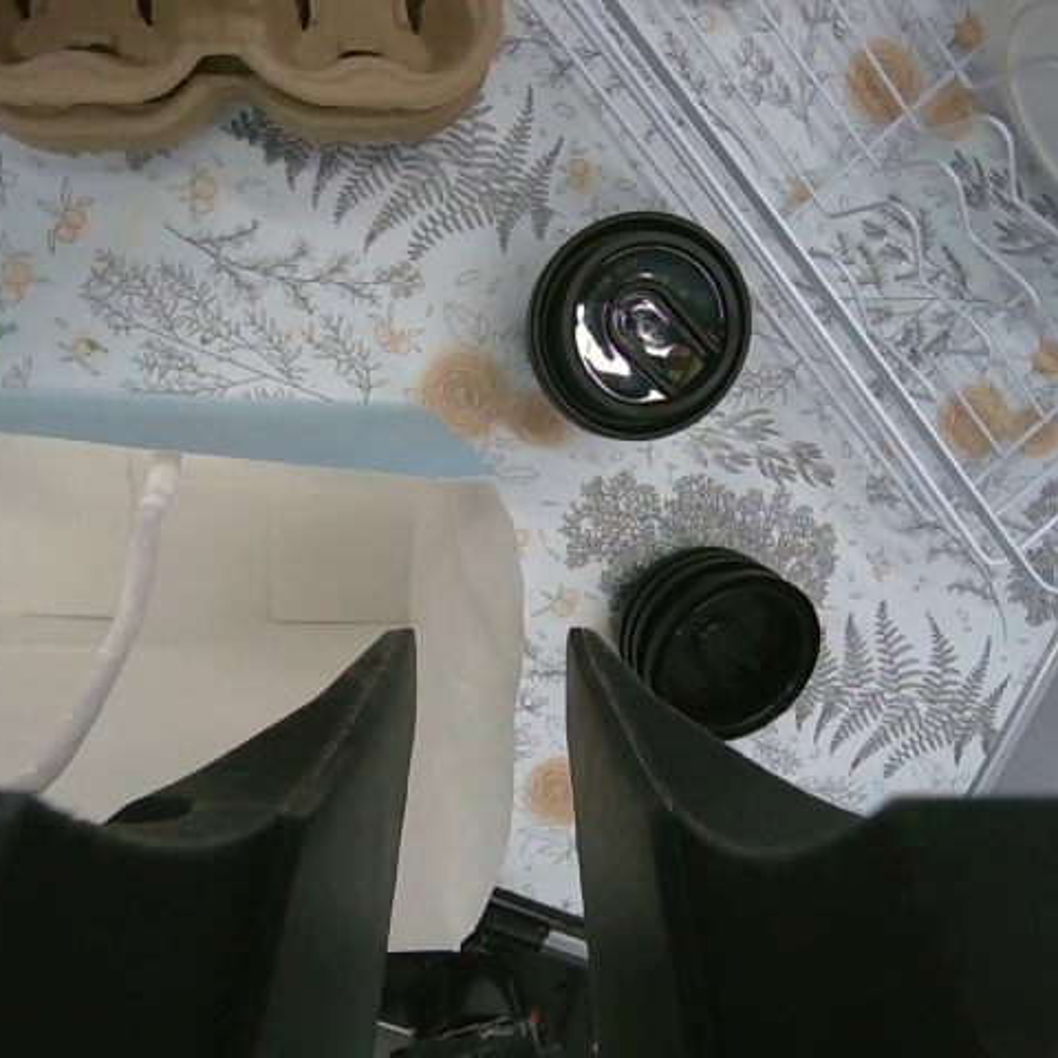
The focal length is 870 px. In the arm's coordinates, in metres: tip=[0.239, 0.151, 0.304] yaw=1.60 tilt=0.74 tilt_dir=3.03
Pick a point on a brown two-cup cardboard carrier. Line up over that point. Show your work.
Brown two-cup cardboard carrier: at (67, 76)
Spot straight below the gripper: (423, 497)
Offset right in the picture ≈ -0.141 m
Offset up in the picture ≈ 0.173 m
Picture right, in the arm's axes = (cos(yaw), sin(yaw)) = (cos(1.60), sin(1.60)) = (-0.029, 1.000)
Picture up, in the arm's axes = (-sin(yaw), cos(yaw)) = (-1.000, -0.029)
Move = offset right * picture right + offset up * picture up = -0.141 * (-0.029, 1.000) + 0.173 * (-1.000, -0.029) = (-0.169, -0.146) m
Goal = tip + move = (0.239, 0.151) + (-0.169, -0.146) = (0.070, 0.005) m
Distance to move = sqrt((-0.169)^2 + (-0.146)^2) = 0.223 m
Already lined up (within 0.02 m)? 0.223 >= 0.02, so no
